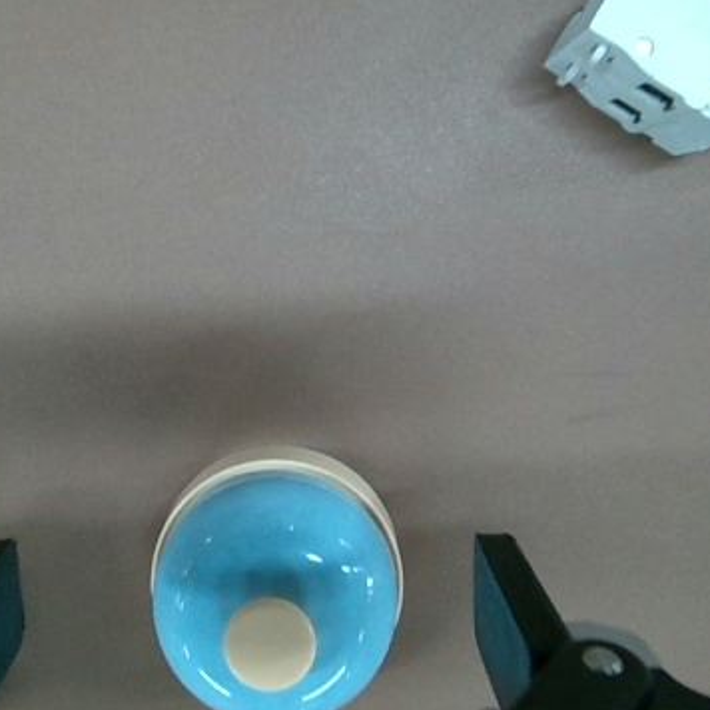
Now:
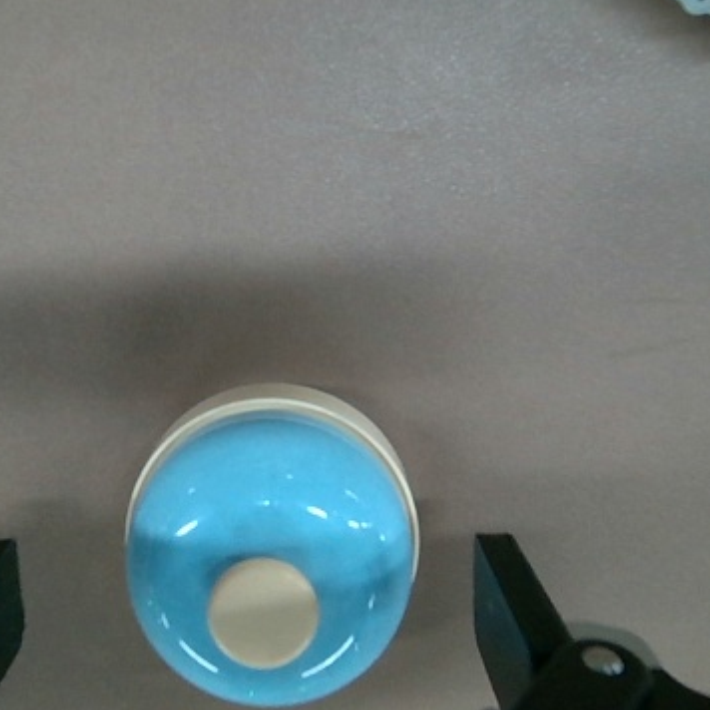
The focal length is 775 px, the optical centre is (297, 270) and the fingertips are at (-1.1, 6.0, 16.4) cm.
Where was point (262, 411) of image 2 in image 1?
[267, 471]
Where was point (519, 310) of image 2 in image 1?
[488, 381]
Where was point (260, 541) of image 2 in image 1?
[266, 583]
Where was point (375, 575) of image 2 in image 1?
[364, 612]
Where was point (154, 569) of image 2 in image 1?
[177, 608]
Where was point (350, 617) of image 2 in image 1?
[342, 648]
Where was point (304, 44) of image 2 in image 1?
[303, 158]
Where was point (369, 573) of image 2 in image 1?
[359, 611]
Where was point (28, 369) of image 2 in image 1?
[68, 434]
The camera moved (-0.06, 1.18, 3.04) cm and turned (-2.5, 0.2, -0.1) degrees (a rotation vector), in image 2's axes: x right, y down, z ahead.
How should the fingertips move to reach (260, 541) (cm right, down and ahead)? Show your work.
In image 1: (266, 583)
Lens distortion: small
Without the rotation = (266, 583) rotated by (2.5, -0.2, 0.1) degrees = (263, 544)
Disparity in x = 263 - 260 = 3 px, too small to triangulate
Estimated depth ≈ 14.1 cm
Right of the camera = (x - centre x) · depth / focal length = (260 - 297) · 14.1 / 775 = -0.7 cm
Down from the camera = (y - centre y) · depth / focal length = (541 - 270) · 14.1 / 775 = 4.9 cm
From the fingertips = (right, down, depth) - fingertips = (-0.7, 4.9, 14.1) - (-1.1, 6.0, 16.4) = (0.4, -1.1, -2.3) cm
Would the fingertips close on that exact spot? maybe
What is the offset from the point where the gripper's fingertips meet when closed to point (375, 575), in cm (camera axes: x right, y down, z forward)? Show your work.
In image 1: (364, 612)
Lens distortion: small, but the point shifts too little to triangulate reliably
Estimated depth ≈ 14.6 cm
Right of the camera = (x - centre x) · depth / focal length = (375 - 297) · 14.6 / 775 = 1.5 cm
Down from the camera = (y - centre y) · depth / focal length = (575 - 270) · 14.6 / 775 = 5.7 cm
From the fingertips = (right, down, depth) - fingertips = (1.5, 5.7, 14.6) - (-1.1, 6.0, 16.4) = (2.6, -0.3, -1.8) cm
Would the fingertips close on that exact spot? maybe
